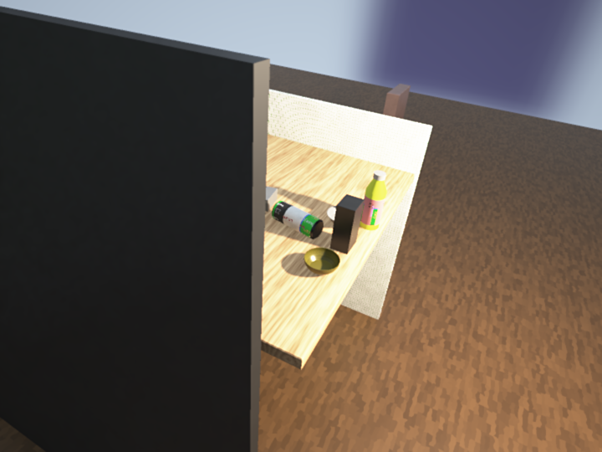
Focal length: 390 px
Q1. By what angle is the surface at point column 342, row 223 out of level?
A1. 90 deg

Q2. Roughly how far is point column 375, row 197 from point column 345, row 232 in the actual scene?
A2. 5.4in

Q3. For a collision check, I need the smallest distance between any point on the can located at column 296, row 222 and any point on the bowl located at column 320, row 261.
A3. 2.3in

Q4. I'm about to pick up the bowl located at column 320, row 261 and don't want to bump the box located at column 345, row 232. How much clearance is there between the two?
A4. 1.6in

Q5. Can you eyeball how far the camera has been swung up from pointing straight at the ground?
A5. 56 deg

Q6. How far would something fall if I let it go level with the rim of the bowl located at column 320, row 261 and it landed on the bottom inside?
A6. 1.0in

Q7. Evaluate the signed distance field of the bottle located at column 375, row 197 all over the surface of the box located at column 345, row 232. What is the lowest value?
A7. 2.6in

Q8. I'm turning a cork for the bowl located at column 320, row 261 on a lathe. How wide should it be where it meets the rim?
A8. 3.1in

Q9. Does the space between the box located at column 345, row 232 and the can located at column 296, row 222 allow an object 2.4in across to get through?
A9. no

